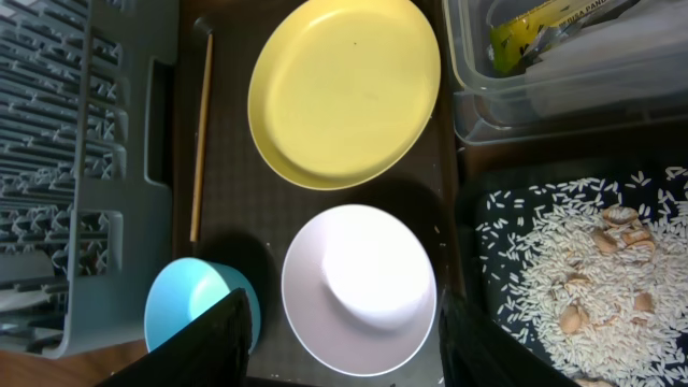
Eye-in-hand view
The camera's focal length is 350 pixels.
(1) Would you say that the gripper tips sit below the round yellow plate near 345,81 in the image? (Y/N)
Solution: Y
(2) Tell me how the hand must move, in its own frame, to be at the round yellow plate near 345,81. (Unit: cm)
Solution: 0.3 right, 3.1 up and 26.2 forward
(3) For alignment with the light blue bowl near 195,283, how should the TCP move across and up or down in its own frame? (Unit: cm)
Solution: 15.1 left and 16.2 down
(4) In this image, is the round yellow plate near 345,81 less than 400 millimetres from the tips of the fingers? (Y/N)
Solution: Y
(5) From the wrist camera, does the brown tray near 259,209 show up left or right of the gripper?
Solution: left
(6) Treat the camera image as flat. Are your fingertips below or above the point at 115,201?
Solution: below
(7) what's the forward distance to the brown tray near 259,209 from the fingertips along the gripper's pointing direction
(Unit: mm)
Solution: 238
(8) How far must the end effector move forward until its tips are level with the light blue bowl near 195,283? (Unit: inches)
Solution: 8.4
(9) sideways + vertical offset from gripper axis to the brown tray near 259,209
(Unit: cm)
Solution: 8.3 left and 8.9 down
